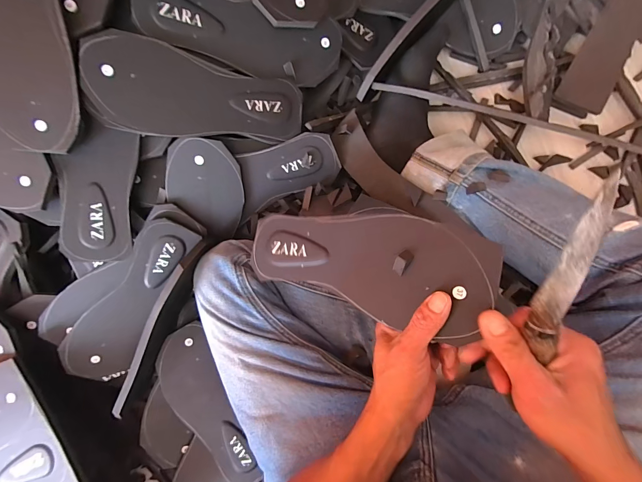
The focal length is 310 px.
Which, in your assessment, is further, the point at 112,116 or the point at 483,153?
the point at 483,153

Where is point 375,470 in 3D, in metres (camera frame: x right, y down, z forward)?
(0.046, 0.194, 0.260)

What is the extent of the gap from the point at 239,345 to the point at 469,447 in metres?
0.28

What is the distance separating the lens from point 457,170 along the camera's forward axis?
39.5 centimetres

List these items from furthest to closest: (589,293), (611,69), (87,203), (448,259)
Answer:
(611,69) > (87,203) > (589,293) > (448,259)

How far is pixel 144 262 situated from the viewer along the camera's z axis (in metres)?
0.42

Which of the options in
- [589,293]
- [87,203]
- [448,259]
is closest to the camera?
[448,259]

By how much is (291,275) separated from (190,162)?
207 mm

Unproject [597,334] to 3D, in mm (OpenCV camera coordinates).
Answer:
(291, 98, 324)

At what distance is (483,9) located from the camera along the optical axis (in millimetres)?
438

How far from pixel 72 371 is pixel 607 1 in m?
0.88

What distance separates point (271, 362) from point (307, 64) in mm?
385

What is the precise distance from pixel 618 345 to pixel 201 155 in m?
0.51

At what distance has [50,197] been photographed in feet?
1.20

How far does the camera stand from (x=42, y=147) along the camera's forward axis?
0.34 m

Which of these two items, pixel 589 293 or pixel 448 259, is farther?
pixel 589 293

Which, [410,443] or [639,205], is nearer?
[410,443]

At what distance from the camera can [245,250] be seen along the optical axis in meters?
0.40

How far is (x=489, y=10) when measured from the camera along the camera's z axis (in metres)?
0.44

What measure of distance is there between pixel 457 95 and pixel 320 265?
0.34 m

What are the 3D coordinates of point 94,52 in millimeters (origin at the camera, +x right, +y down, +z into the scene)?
(-244, -204, 332)

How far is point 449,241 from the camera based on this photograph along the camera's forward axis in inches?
10.35

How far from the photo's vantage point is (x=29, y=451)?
380 mm
